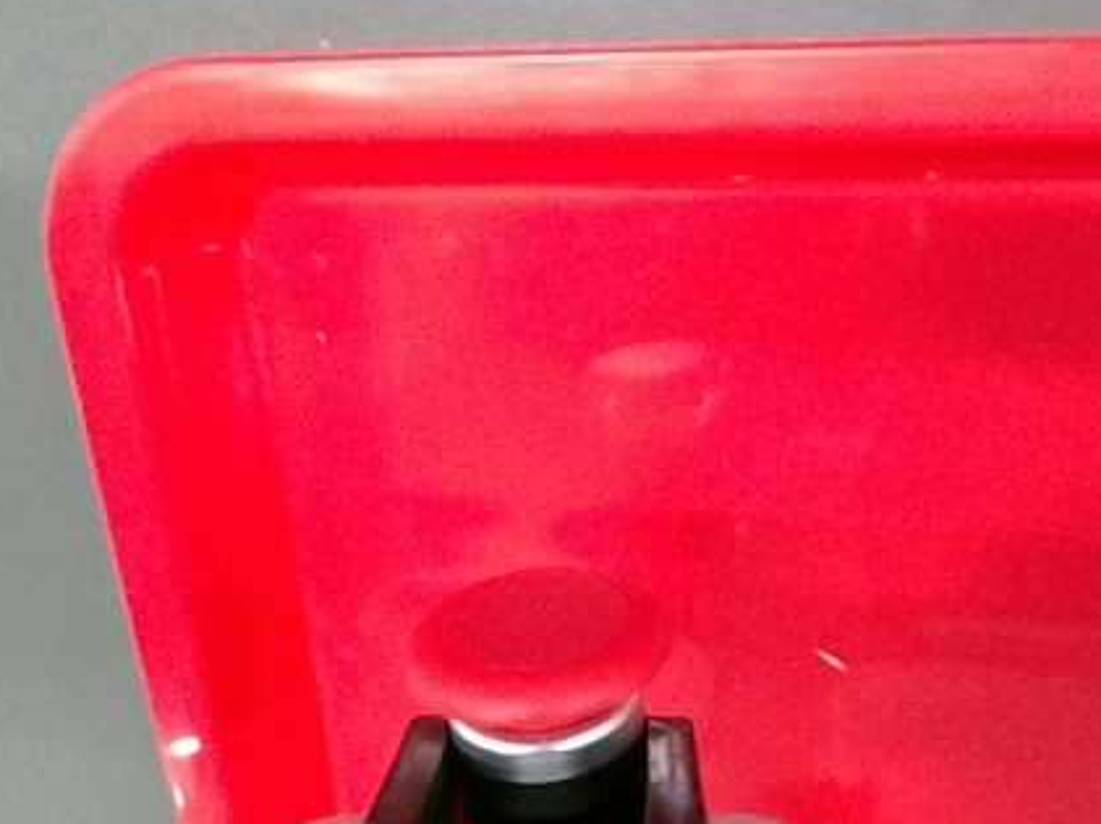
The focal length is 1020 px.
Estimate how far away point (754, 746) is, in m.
0.227
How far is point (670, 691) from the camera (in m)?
0.226
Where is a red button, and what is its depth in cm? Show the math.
Location: (540, 647)
Edges: (411, 657), (662, 646)
Apparent size = √((662 − 411)² + (657 − 646)²) = 251 px
True size ≈ 3.6 cm
Depth = focal length × true size ÷ apparent size = 1020 × 3.6 ÷ 251 = 14.6 cm
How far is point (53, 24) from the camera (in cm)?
19.5
